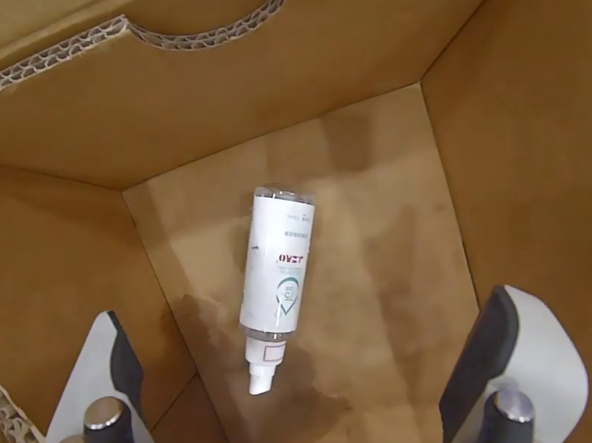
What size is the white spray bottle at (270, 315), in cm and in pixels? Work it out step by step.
Real size ≈ 13.7 cm
Edges: (262, 395), (285, 190)
Size in the image = √((285 - 262)² + (395 - 190)²) = 206 px
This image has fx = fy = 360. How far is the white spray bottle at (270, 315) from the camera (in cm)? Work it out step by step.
Distance = focal length × real size / size in the image = 360 × 13.7 / 206 = 23.9 cm
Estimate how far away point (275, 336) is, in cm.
23.5
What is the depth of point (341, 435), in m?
0.281
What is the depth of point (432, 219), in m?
0.250
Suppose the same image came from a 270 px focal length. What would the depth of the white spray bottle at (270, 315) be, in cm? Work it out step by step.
Distance = focal length × real size / size in the image = 270 × 13.7 / 206 = 18.0 cm
